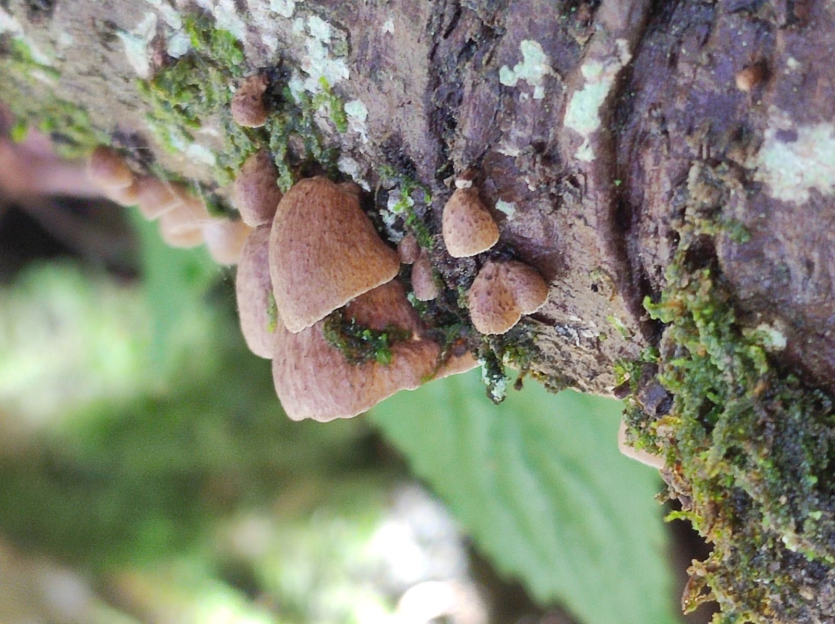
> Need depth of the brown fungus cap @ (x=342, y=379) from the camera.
130 mm
